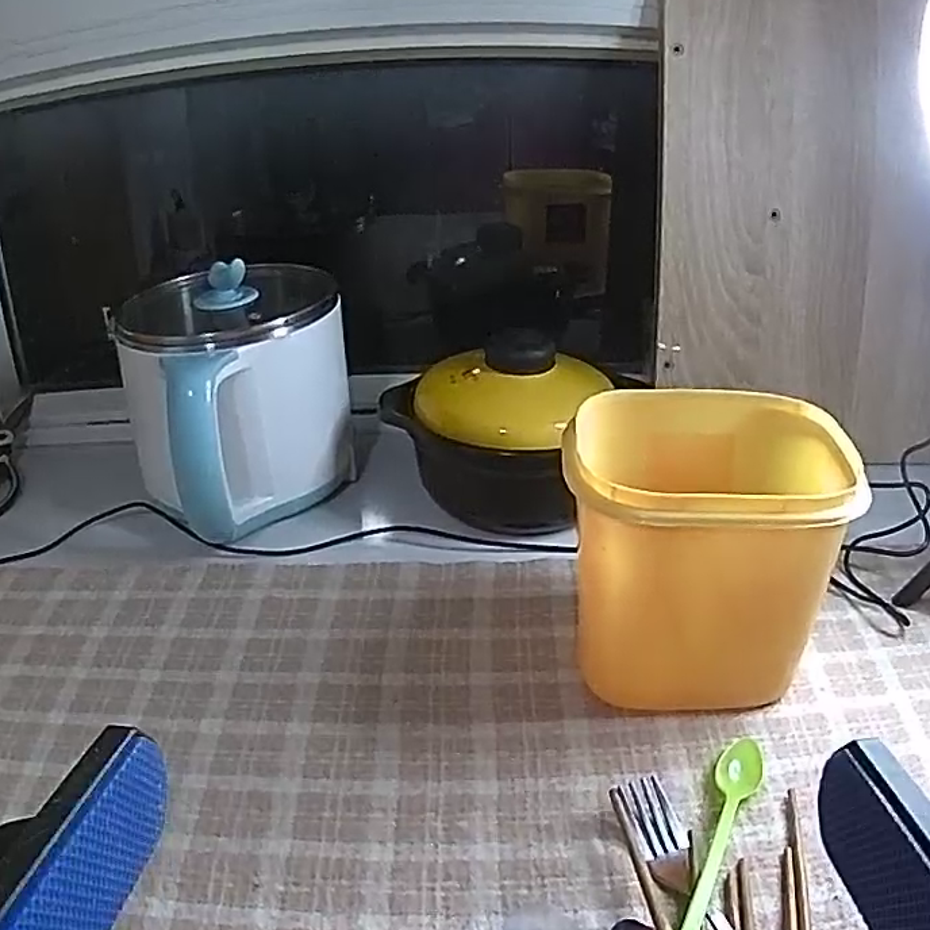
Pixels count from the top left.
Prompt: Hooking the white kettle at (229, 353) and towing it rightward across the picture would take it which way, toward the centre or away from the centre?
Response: toward the centre

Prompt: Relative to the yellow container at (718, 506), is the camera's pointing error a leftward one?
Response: yes

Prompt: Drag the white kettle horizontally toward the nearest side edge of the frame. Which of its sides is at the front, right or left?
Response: left

